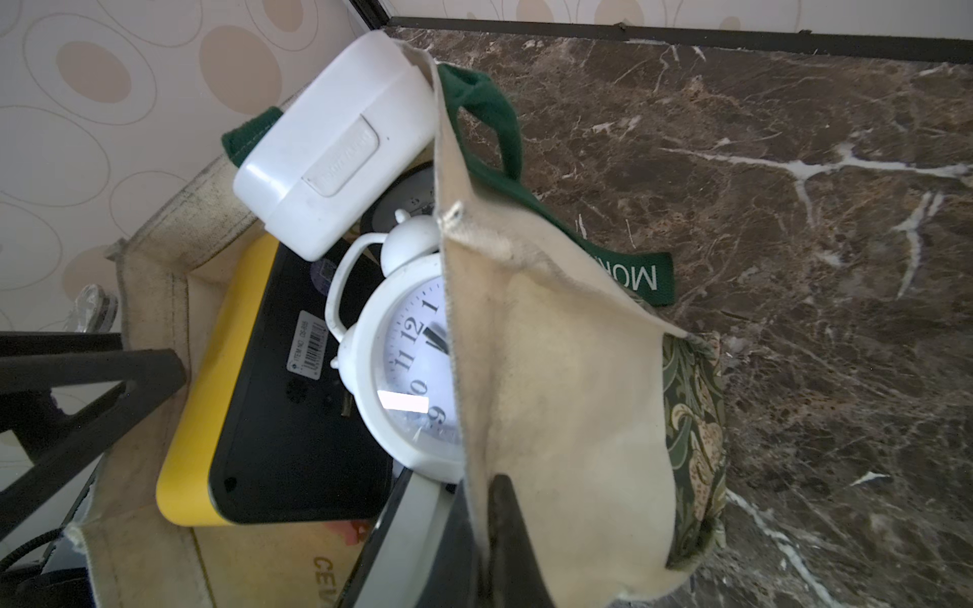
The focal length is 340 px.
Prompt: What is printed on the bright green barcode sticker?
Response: The barcode sticker is white, not green.

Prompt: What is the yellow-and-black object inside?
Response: It is inside a beige cloth bag.

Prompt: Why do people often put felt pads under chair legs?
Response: Felt pads help keep the chair from scratching the floor and make it quieter to move.

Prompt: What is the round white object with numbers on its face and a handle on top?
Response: It is a white alarm clock.

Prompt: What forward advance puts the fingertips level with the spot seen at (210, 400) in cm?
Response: 4.9

